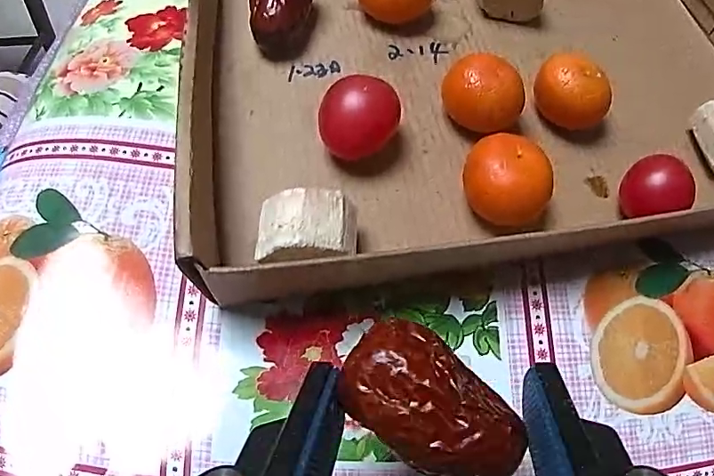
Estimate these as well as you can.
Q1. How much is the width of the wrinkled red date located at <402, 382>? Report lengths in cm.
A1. 2.3 cm

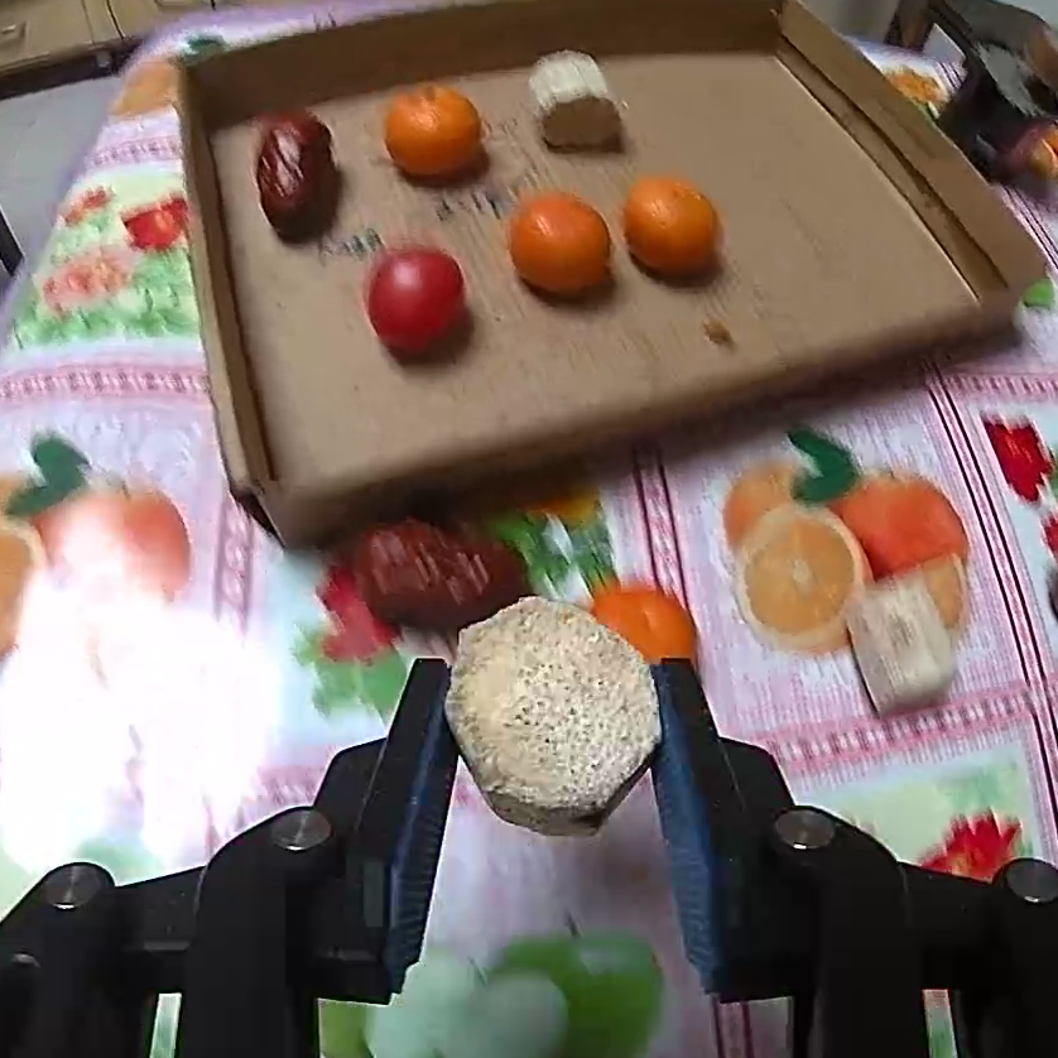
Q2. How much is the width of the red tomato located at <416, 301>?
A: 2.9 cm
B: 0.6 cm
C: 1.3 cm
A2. A

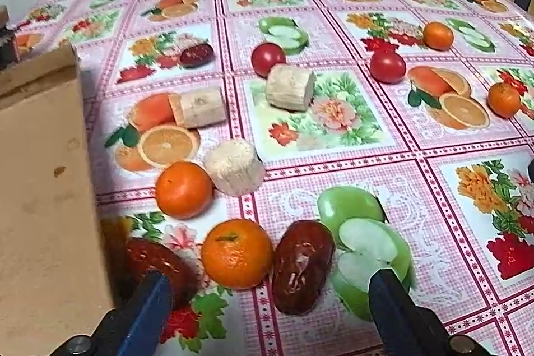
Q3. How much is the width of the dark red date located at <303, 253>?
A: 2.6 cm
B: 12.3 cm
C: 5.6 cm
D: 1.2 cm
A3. A

